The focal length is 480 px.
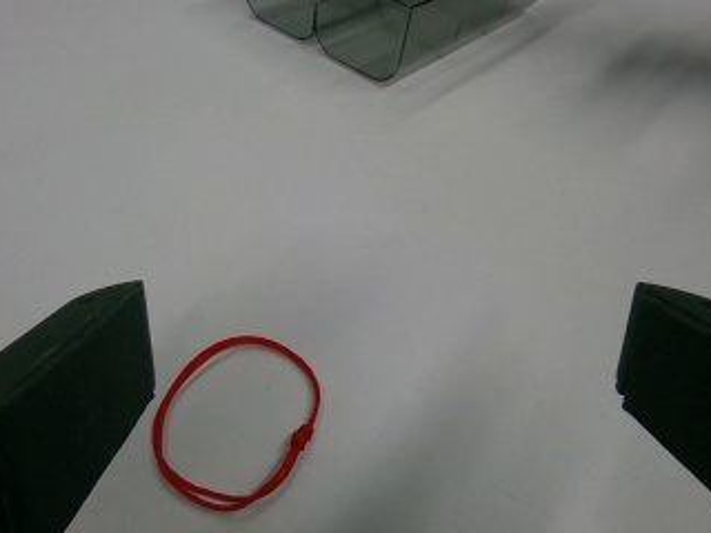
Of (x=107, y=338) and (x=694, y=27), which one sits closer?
(x=107, y=338)

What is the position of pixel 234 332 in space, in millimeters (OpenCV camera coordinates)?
(-41, 22, 161)

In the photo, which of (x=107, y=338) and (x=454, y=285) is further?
(x=454, y=285)

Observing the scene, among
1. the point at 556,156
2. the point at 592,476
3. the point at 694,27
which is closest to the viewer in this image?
the point at 592,476

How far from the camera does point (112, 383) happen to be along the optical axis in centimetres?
7.2

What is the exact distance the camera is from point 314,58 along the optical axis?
0.28m

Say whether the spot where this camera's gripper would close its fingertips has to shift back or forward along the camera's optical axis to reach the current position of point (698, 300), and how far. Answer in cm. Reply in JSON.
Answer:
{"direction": "back", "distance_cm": 3.2}

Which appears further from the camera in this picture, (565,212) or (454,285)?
(565,212)

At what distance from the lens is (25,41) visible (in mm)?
254

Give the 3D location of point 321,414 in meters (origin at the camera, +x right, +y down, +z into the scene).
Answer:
(-0.011, 0.045, 0.147)

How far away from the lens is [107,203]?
0.617 feet

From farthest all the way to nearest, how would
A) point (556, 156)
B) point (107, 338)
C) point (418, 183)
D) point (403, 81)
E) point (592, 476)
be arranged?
point (403, 81) > point (556, 156) > point (418, 183) > point (592, 476) > point (107, 338)

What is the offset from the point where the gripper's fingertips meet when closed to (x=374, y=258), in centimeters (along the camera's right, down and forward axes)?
(0.1, -1.1, 7.6)

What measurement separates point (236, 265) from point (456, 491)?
0.347 feet

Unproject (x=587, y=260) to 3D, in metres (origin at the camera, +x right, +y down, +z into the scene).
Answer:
(0.098, -0.002, 0.207)

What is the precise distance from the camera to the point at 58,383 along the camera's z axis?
2.39 inches

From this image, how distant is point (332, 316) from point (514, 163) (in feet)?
0.44

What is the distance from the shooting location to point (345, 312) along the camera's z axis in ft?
0.57

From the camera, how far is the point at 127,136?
0.21 m

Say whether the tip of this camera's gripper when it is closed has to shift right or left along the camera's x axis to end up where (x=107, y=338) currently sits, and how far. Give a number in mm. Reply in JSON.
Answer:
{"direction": "left", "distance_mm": 43}

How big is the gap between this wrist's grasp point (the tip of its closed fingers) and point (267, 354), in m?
0.06

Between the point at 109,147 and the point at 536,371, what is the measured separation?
19.7 centimetres

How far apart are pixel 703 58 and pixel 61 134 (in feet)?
1.39

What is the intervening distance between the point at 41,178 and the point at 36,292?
0.06m

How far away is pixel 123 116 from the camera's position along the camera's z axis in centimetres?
22.4

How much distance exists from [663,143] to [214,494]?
0.29 metres

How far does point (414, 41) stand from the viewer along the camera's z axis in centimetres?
26.4
